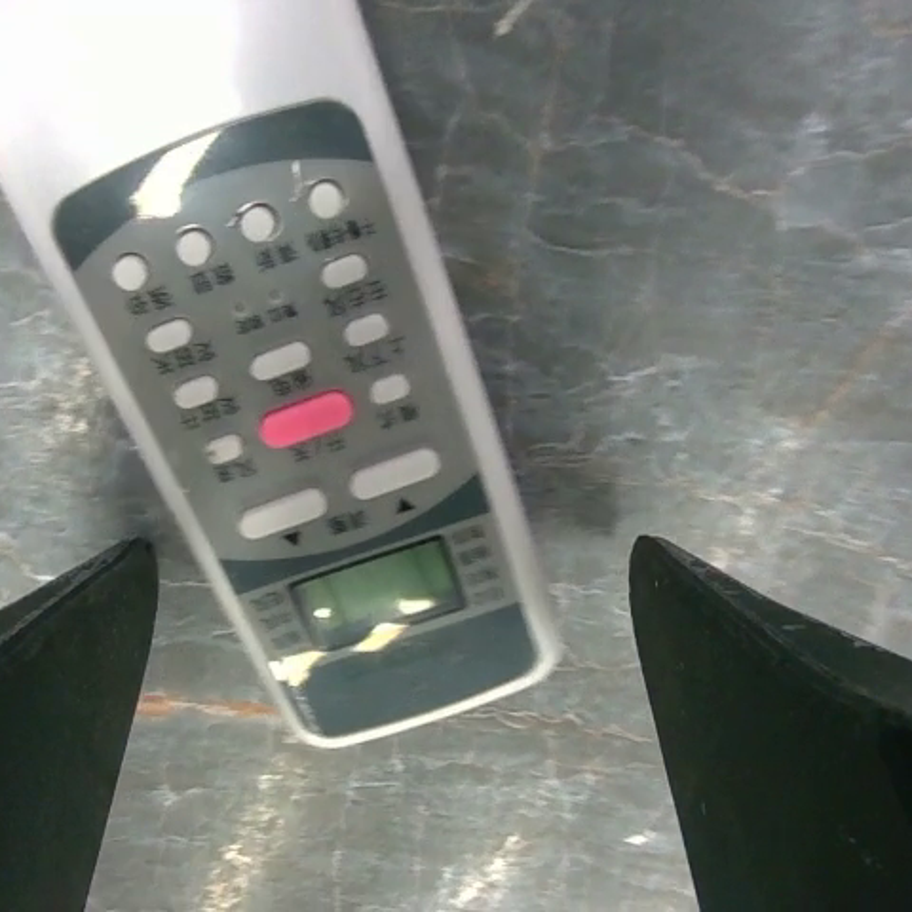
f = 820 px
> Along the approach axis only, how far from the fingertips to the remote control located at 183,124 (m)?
0.016 metres.
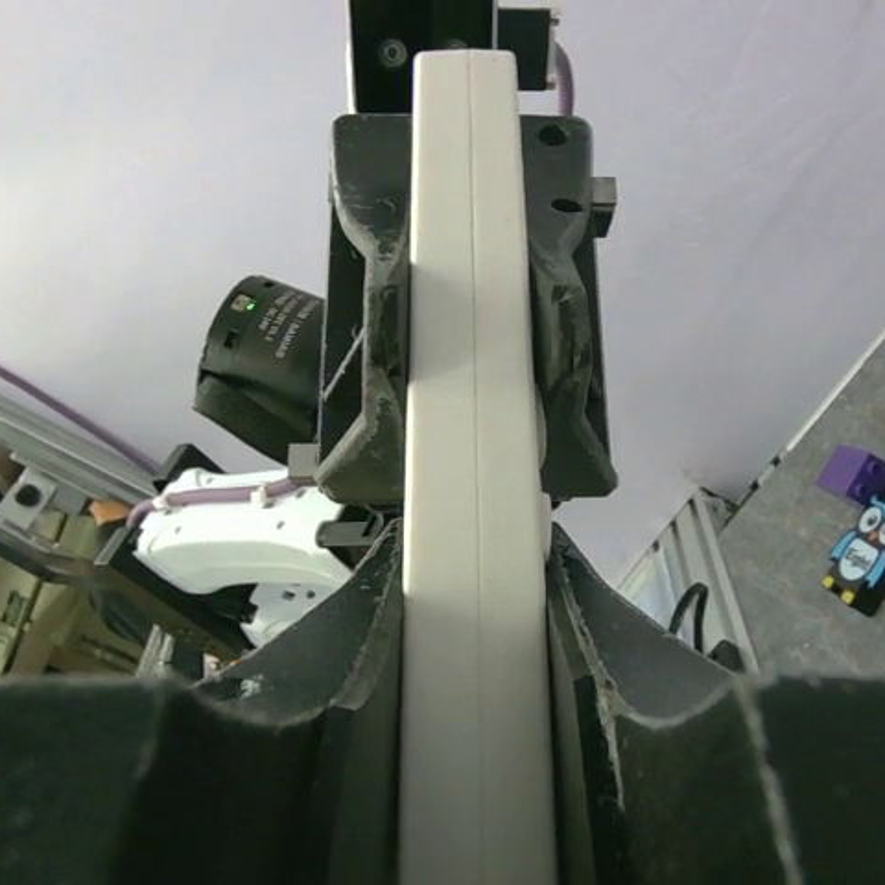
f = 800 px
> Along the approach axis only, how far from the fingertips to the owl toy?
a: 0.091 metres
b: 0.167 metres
b
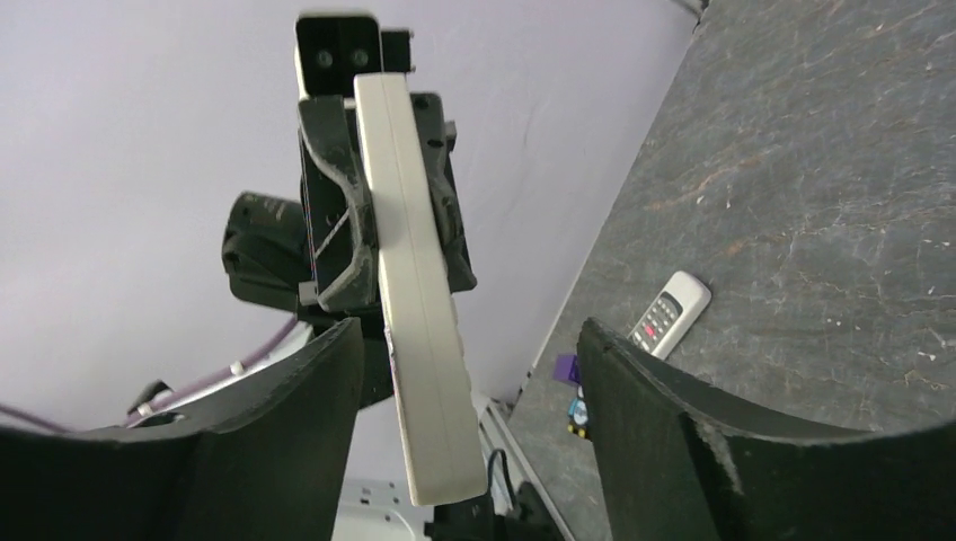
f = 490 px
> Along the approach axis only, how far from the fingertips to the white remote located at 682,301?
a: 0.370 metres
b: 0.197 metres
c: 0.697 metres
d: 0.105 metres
b
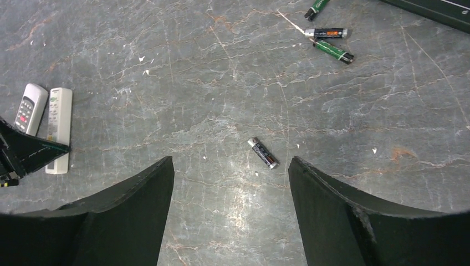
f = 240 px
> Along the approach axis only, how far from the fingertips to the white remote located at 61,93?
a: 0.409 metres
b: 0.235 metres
b
